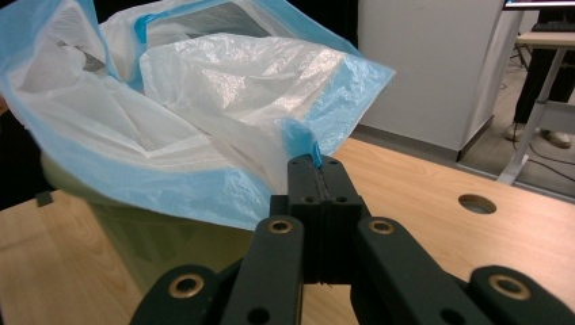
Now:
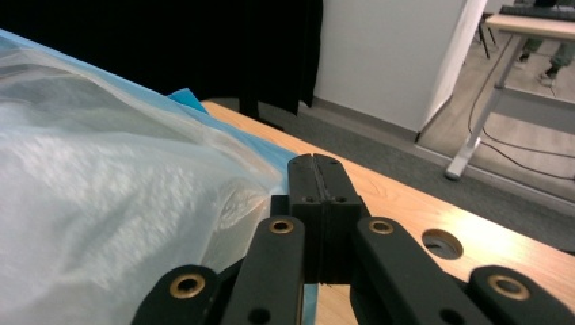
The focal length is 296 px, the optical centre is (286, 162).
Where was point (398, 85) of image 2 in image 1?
[434, 107]
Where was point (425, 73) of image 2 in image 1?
[461, 93]
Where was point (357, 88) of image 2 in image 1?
[394, 112]
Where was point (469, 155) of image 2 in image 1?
[517, 171]
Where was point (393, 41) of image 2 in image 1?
[428, 65]
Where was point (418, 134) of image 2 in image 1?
[459, 153]
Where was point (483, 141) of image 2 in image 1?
[531, 159]
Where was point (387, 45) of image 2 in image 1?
[421, 69]
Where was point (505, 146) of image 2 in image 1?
[557, 163]
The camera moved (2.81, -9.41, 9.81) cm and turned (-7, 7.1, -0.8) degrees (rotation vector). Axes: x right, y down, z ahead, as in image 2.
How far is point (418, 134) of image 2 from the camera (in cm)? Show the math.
In image 1: (459, 153)
Lens distortion: small
Without the rotation = (459, 153) rotated by (7, -7.1, 0.8) degrees = (415, 120)
Parallax in y = 120 − 134 = -14 px
Pixels from centre = 120 − 162 = -42 px
Depth = (focal length × move down − pixels from centre × move ahead) ÷ parallax = (296 × (-9.41) − (-42) × 9.81) ÷ (-14) = (-2785.36 − (-412.02)) ÷ (-14) = -2373.34 ÷ (-14) = 169.5 cm
